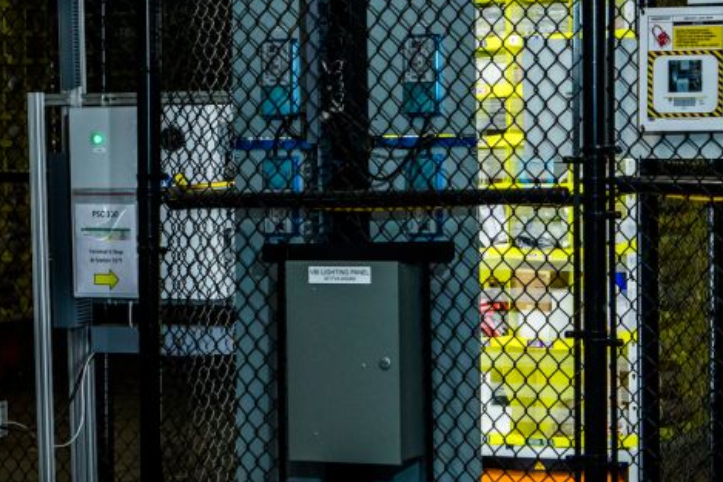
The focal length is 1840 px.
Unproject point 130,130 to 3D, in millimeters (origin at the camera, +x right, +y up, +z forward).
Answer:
(-1032, 499, 8365)

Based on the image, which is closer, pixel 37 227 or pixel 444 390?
pixel 444 390

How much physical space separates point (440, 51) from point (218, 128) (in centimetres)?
145

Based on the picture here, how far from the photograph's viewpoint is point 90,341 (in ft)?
28.1

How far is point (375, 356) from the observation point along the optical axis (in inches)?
268

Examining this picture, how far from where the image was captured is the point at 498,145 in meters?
8.14

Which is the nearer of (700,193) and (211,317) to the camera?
(700,193)

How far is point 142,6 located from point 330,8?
0.72 meters

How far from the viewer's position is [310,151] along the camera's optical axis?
7.18 meters

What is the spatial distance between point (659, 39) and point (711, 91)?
27 cm

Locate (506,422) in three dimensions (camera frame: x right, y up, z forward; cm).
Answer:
(65, -82, 830)

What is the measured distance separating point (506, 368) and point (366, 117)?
165 cm

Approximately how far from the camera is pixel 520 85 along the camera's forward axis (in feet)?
26.7

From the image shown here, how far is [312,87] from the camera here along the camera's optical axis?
7.16 metres

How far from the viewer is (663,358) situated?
747 cm

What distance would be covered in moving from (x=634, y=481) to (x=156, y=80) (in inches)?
99.6

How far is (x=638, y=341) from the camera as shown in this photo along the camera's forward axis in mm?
7107

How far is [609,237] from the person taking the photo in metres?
6.44

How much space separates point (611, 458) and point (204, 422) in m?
3.63

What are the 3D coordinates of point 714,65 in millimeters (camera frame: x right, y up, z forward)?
(1223, 610, 6300)

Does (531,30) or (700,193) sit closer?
(700,193)
